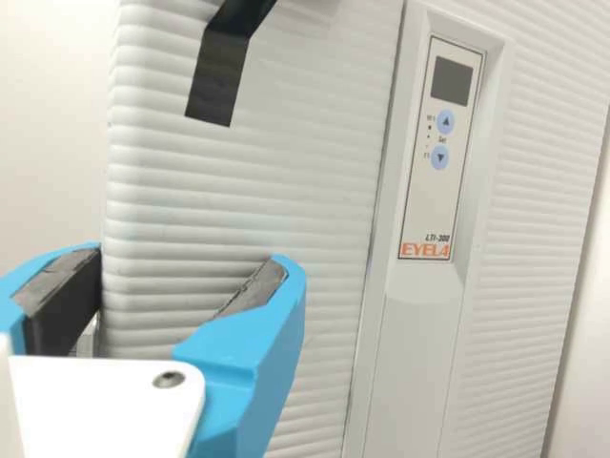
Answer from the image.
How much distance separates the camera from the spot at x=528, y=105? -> Around 0.220 metres.
